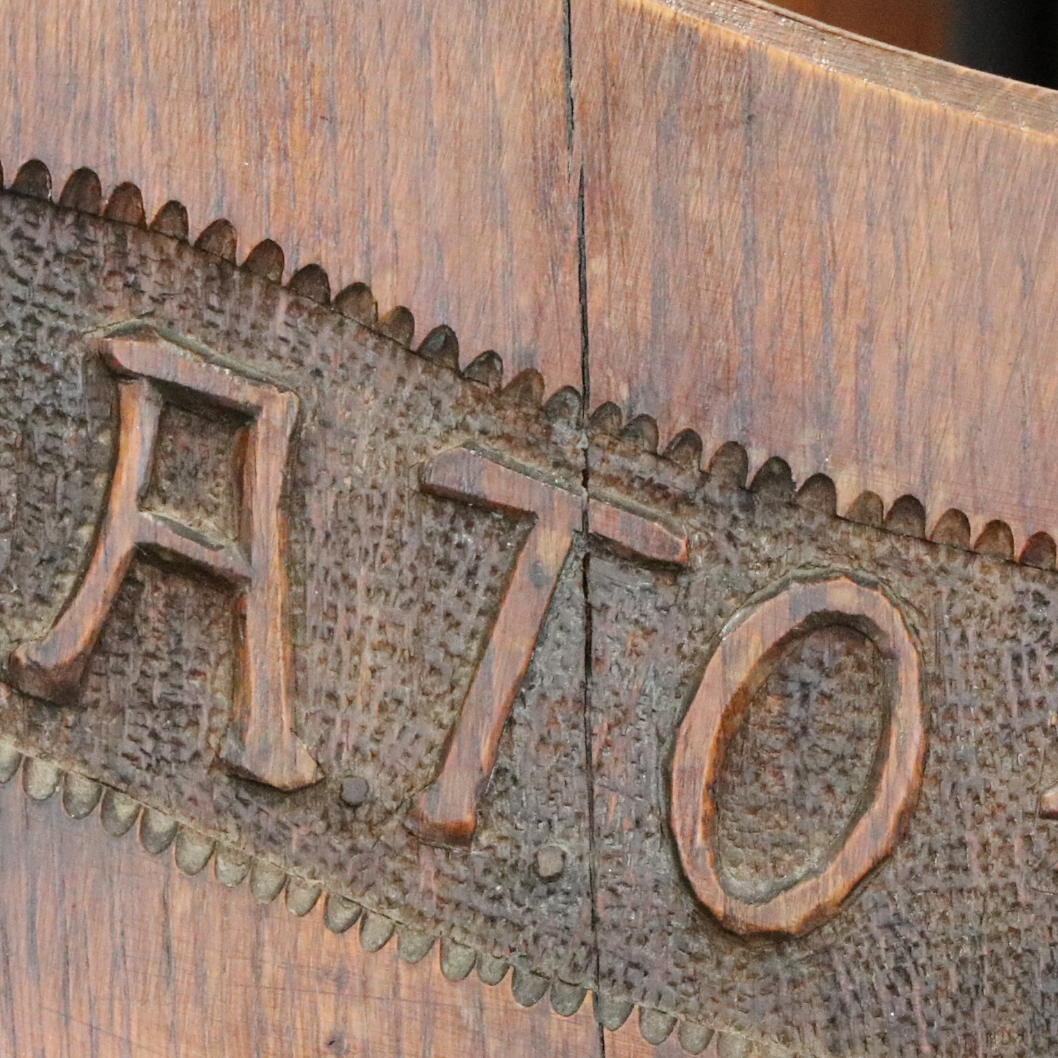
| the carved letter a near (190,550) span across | 0.038m |
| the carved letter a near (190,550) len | 0.058m |
